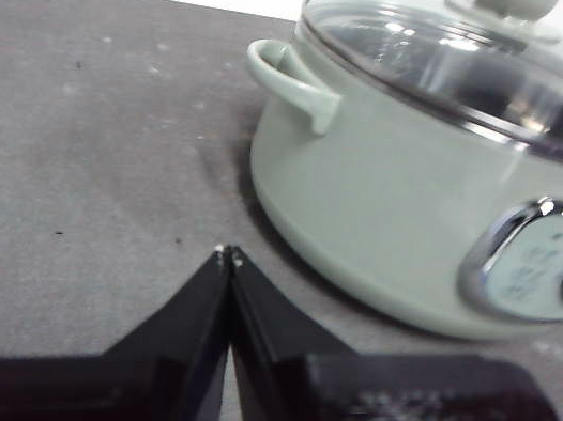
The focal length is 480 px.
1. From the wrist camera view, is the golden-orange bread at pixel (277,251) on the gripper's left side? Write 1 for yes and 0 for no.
I can't see the golden-orange bread here.
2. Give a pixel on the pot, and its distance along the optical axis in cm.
(382,196), 25.1 cm
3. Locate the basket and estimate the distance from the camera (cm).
The camera can't see the basket from here.
